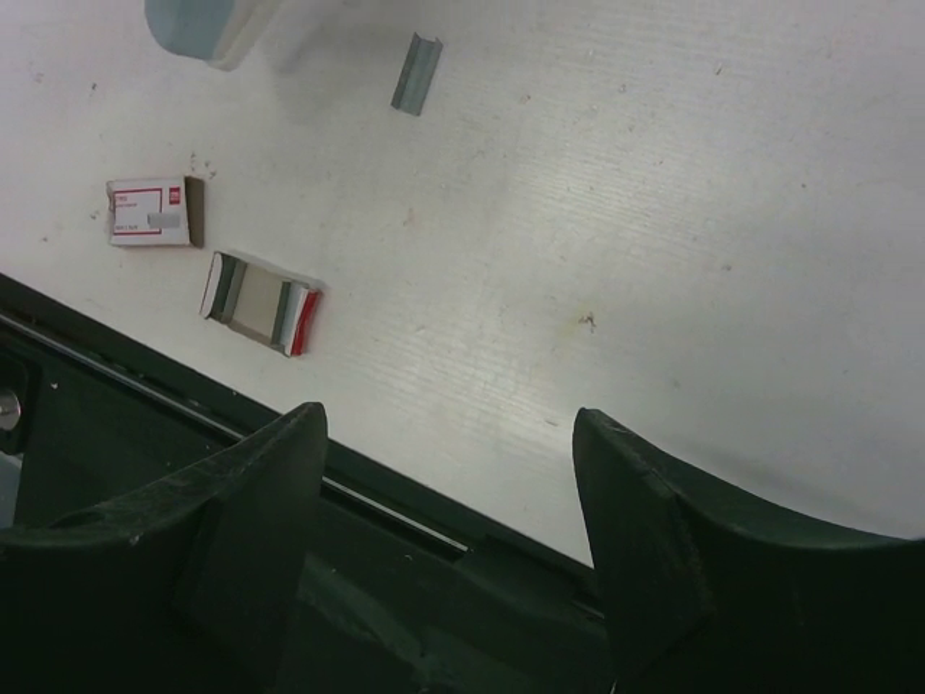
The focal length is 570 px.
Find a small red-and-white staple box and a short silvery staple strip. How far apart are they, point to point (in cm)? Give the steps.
Small red-and-white staple box: at (152, 211), depth ≈ 32.9 cm
Short silvery staple strip: at (416, 73), depth ≈ 27.5 cm
Gap across the image ≈ 16.7 cm
Depth gap = 32.9 − 27.5 = 5.4 cm
Straight-line distance = √(gap across the image² + depth gap²) = √(16.7² + 5.4²) = 17.6 cm
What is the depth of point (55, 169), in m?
0.373
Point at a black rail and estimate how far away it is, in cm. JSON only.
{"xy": [174, 420], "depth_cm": 35.1}
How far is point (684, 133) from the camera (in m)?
0.235
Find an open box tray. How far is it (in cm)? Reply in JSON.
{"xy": [260, 301], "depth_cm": 31.6}
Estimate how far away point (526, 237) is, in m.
0.262
